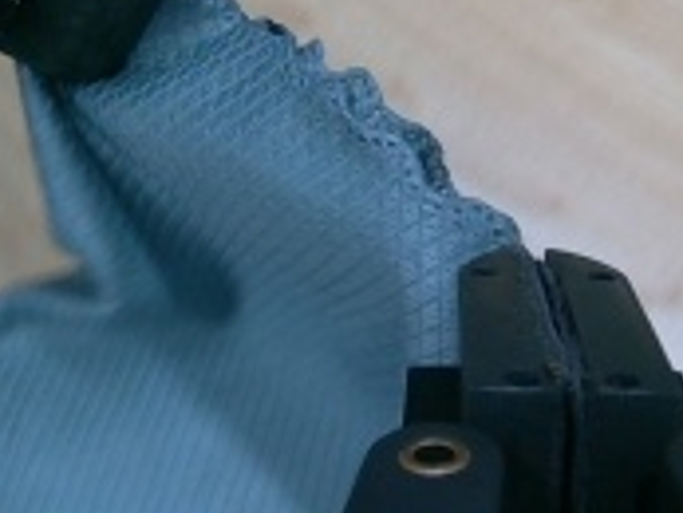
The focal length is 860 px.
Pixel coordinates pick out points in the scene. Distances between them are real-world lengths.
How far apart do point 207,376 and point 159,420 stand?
14 millimetres

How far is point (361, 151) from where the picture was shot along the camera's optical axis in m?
0.116

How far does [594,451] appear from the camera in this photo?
0.237ft

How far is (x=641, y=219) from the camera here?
18.1 cm

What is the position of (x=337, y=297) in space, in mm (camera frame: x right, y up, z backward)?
(0, -6, -123)

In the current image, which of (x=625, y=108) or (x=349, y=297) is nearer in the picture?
(x=349, y=297)

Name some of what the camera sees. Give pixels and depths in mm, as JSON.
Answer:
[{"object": "cloth", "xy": [227, 297], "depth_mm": 153}]

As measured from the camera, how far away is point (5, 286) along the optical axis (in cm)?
19.3

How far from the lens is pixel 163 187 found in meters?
0.145

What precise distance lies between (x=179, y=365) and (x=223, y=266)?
28mm

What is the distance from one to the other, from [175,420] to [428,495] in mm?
107

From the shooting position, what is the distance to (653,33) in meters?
0.211

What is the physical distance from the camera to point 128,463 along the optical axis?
0.164 meters

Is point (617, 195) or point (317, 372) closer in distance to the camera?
point (317, 372)

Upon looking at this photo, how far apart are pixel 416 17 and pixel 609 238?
0.268 ft

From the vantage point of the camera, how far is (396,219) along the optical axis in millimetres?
108

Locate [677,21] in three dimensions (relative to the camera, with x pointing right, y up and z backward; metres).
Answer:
(0.086, 0.060, -0.212)

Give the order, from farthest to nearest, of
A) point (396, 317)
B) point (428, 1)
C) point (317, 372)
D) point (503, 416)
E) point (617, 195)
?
point (428, 1), point (617, 195), point (317, 372), point (396, 317), point (503, 416)
